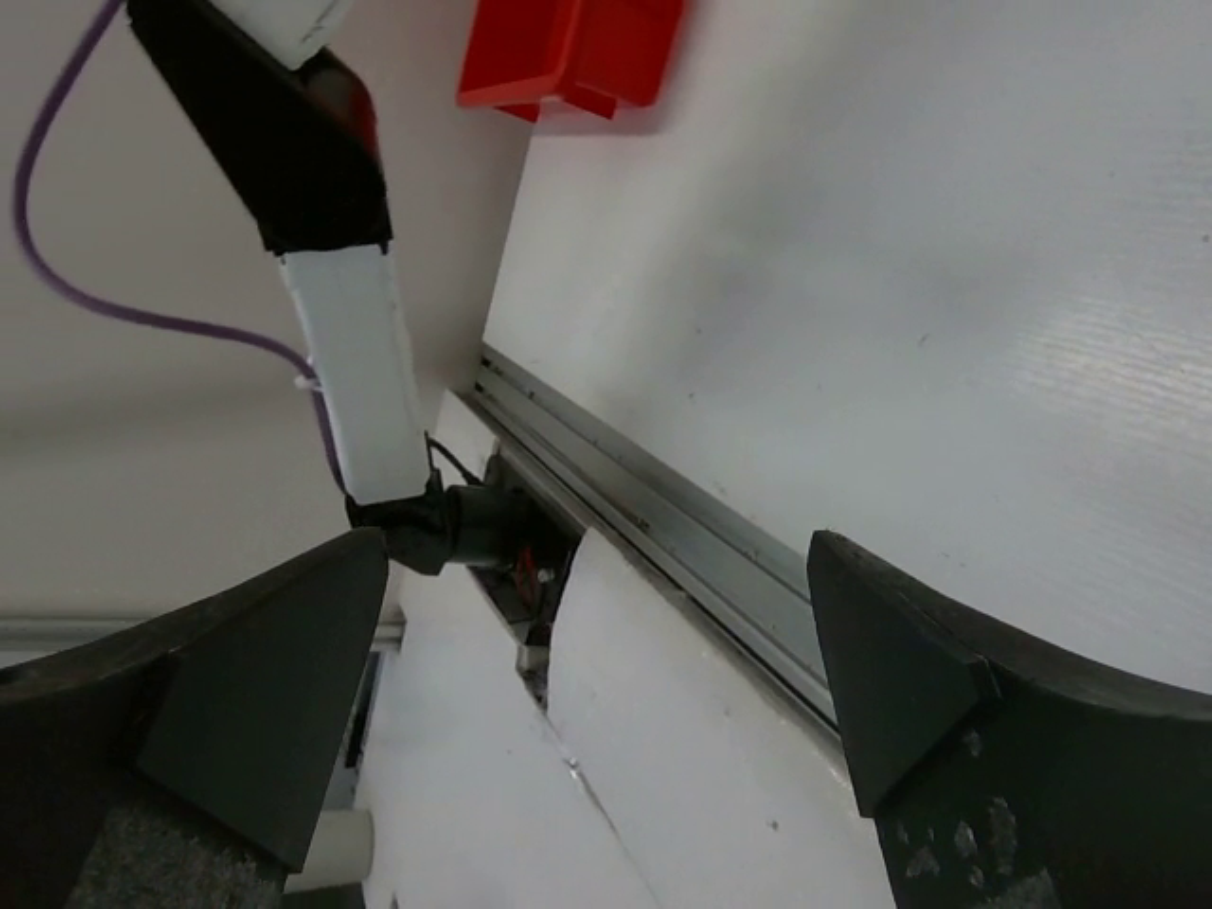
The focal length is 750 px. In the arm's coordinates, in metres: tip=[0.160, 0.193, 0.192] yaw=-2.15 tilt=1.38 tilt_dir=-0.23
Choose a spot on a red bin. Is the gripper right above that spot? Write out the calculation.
Red bin: pixel (591, 55)
Where the gripper would land: (1087, 596)
Offset right in the image ≈ -0.211 m
Offset up in the image ≈ 0.364 m
Image right, in the arm's axes = (cos(yaw), sin(yaw)) = (cos(-2.15), sin(-2.15)) = (-0.547, -0.837)
Image up, in the arm's axes = (-sin(yaw), cos(yaw)) = (0.837, -0.547)
Move = offset right × image right + offset up × image up = -0.211 × (-0.547, -0.837) + 0.364 × (0.837, -0.547) = (0.420, -0.023) m
Goal = tip + move = (0.160, 0.193) + (0.420, -0.023) = (0.580, 0.170) m
Length of the move = √(0.420² + (-0.023)²) = 0.421 m
Lined up (within 0.02 m)? 0.421 ≥ 0.02, so no
